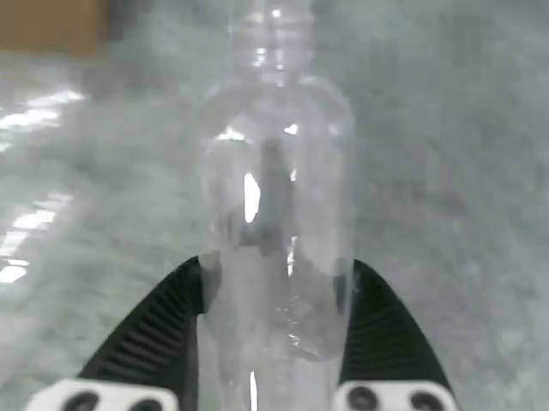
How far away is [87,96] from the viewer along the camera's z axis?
0.113 m

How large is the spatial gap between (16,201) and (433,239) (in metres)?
0.134

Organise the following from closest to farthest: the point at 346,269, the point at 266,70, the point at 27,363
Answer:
the point at 266,70, the point at 346,269, the point at 27,363

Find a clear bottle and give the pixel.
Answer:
(274, 171)

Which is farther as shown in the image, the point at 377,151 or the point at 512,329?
the point at 512,329

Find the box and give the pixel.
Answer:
[51,26]

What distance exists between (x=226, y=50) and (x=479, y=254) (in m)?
0.101

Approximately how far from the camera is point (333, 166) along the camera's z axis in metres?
0.111

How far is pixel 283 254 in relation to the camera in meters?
0.120

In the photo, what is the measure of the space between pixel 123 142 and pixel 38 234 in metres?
0.044

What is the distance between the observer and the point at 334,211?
116 millimetres

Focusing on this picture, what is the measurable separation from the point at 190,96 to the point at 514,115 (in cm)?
9.3

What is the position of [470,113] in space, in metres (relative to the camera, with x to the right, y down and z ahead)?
(0.054, -0.027, 0.111)

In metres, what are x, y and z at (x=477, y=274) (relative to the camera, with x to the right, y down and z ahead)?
(0.065, 0.023, 0.130)

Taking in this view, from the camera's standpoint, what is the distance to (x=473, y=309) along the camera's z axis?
0.445 ft

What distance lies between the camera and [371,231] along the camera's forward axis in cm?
12.4

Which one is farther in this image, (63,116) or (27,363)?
(27,363)

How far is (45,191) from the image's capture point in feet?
0.399

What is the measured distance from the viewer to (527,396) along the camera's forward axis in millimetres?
152
